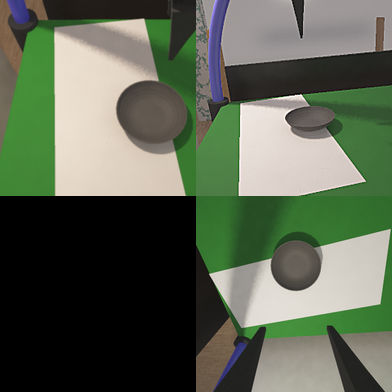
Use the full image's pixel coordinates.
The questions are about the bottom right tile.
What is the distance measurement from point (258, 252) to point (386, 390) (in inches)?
29.17

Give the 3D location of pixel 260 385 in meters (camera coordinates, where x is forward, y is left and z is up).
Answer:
(0.517, 0.157, -0.431)

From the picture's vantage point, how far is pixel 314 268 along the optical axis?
379 mm

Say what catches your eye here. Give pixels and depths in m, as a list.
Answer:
- bowl (296,265): 0.387 m

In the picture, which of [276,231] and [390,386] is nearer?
[276,231]

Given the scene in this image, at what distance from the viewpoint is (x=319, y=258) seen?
343 mm

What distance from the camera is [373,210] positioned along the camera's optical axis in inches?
12.39

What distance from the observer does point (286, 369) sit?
0.570 m

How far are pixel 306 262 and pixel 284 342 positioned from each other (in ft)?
1.820

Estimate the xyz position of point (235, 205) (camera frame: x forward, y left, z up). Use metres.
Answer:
(0.317, 0.168, 0.253)

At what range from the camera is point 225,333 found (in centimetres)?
145.1

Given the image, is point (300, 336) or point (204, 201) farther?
point (300, 336)

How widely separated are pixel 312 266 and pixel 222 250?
0.310 m

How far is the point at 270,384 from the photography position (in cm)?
51.9

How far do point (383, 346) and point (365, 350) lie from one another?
0.103m

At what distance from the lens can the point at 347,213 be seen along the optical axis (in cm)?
32.0

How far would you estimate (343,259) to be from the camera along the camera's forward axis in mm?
377

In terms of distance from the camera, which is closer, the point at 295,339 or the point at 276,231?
the point at 276,231
